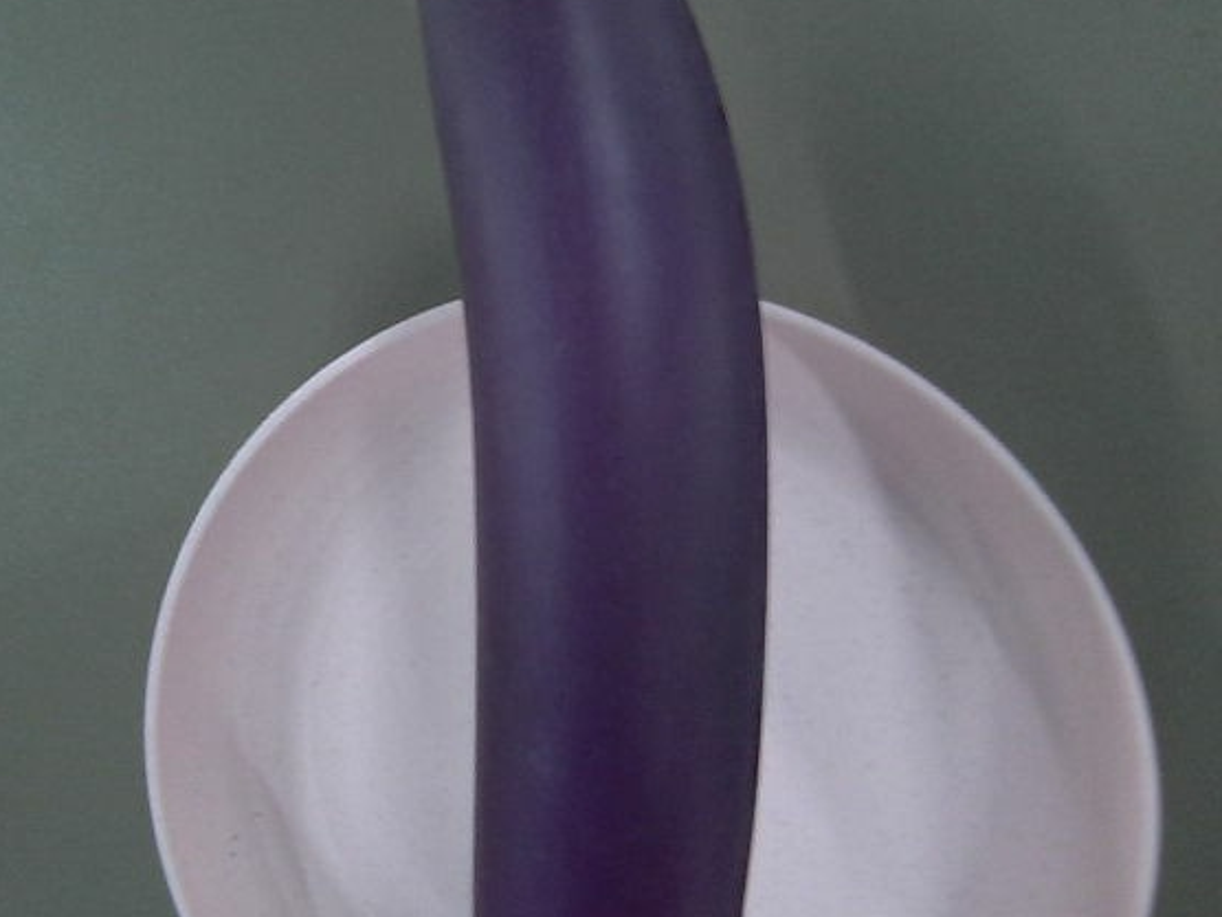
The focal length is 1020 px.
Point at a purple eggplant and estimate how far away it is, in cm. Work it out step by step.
Position in the image: (614, 337)
Endpoints: (476, 465), (766, 448)
Size in the image = √((766 - 476)² + (465 - 448)²) = 290 px
Physical size ≈ 2.9 cm
Depth = focal length × physical size / size in the image = 1020 × 2.9 / 290 = 10.2 cm
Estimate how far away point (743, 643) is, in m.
0.101
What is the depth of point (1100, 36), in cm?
20.8
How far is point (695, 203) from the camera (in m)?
0.099
